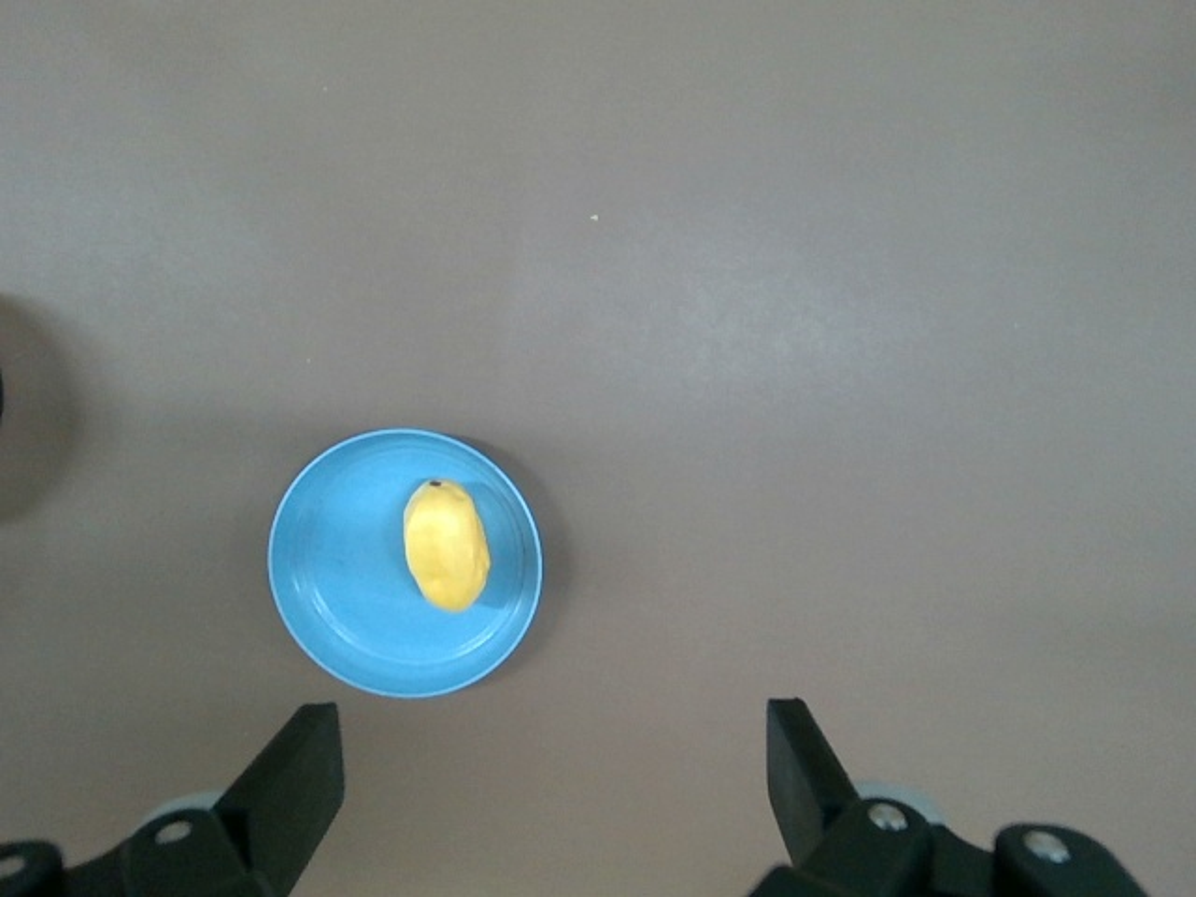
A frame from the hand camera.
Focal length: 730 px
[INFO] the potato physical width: 2 in
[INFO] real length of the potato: 4 in
